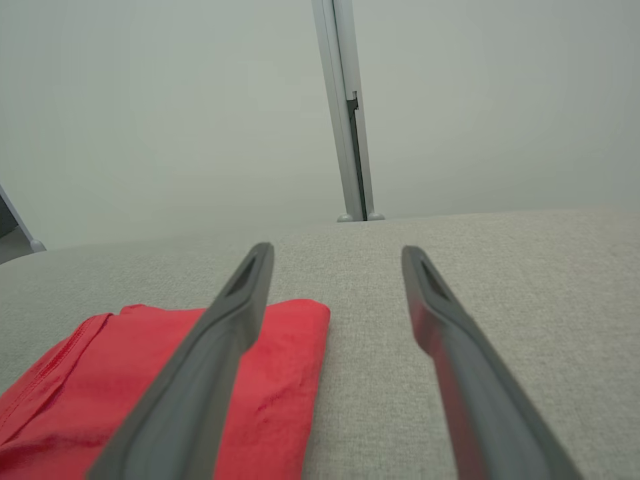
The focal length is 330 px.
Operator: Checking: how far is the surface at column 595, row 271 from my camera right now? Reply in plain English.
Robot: The estimated depth of the surface at column 595, row 271 from the camera is 25.6 cm.
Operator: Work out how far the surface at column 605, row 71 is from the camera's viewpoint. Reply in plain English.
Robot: The scene depth at the surface at column 605, row 71 is 49.0 cm.
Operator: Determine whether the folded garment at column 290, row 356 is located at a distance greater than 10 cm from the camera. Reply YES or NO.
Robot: YES.
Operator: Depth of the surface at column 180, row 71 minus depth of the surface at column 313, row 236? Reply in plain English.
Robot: The range offset of the surface at column 180, row 71 beyond the surface at column 313, row 236 is 24.1 cm.
